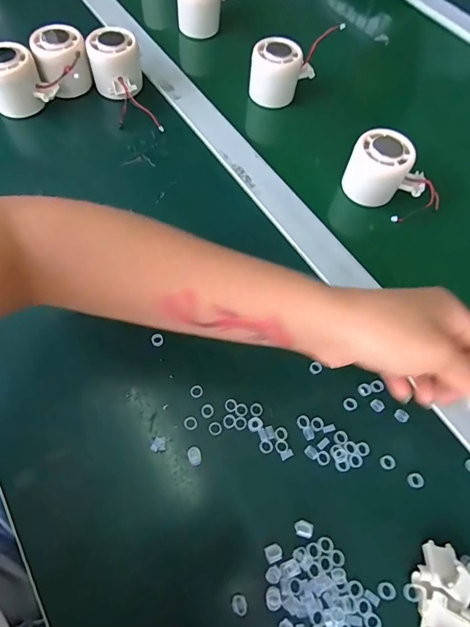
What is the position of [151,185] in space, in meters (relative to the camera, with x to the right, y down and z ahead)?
(-0.088, -0.135, 0.417)

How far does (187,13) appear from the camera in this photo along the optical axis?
1.639 ft

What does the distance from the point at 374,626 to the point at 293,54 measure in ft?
1.685

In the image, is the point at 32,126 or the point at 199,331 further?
the point at 32,126

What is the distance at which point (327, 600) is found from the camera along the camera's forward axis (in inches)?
10.52

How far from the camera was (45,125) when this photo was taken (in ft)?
1.483

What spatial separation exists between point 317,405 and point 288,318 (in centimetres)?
11.5

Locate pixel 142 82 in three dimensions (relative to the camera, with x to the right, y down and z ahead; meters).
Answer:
(-0.110, -0.276, 0.466)

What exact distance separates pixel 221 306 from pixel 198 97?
0.335m

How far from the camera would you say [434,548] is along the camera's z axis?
28.3 cm

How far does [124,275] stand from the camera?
0.232m

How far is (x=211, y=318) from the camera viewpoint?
24.2 centimetres

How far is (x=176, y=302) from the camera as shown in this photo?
237 millimetres

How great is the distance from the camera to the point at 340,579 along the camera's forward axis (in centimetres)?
27.3

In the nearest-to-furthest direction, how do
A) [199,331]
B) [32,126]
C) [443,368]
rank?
[443,368] < [199,331] < [32,126]

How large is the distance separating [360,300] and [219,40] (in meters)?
0.502

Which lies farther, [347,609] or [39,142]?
[39,142]

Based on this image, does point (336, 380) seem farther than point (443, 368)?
Yes

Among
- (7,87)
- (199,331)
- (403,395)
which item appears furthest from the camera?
(7,87)

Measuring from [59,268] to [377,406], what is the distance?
25.2 cm

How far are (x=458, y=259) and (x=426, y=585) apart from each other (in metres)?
0.570

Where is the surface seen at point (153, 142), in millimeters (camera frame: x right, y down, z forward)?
(-89, -188, 433)

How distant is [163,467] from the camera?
0.981 feet
